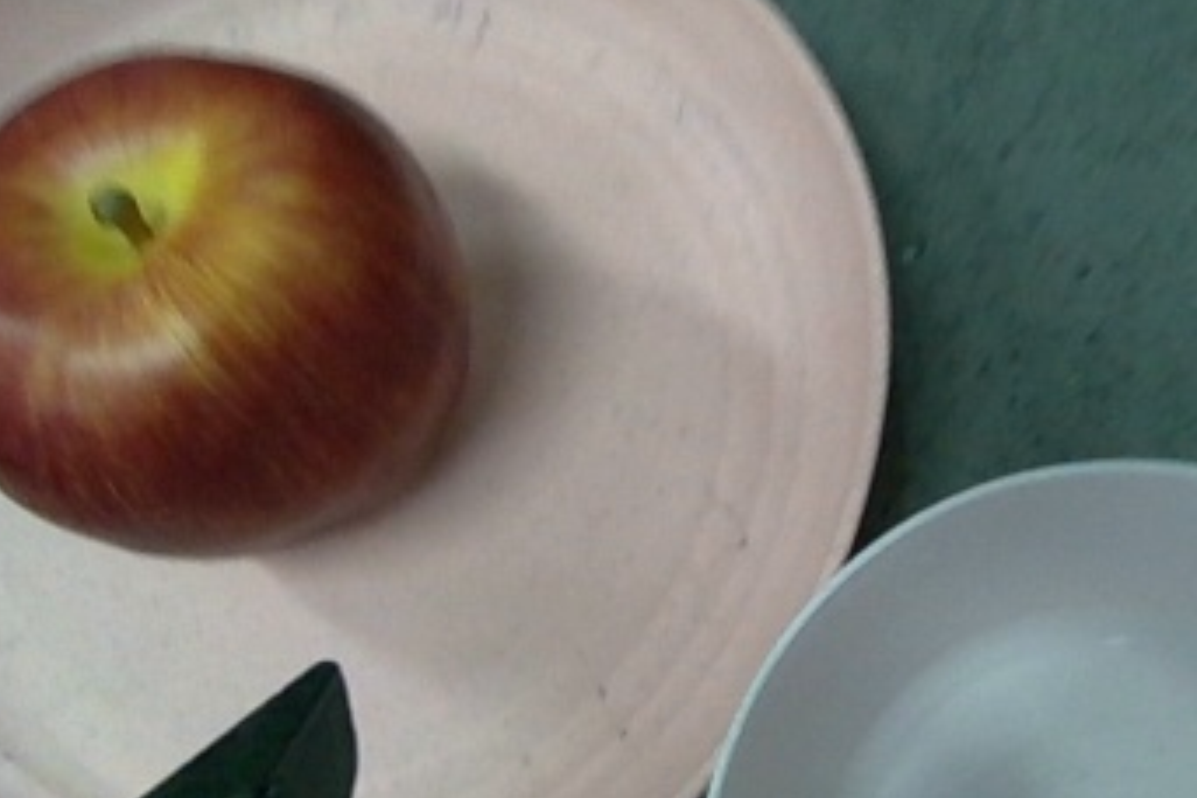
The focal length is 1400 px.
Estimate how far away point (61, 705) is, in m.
0.245
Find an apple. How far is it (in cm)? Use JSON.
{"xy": [197, 320], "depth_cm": 19.2}
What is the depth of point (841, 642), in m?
0.204
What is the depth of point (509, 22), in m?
0.295
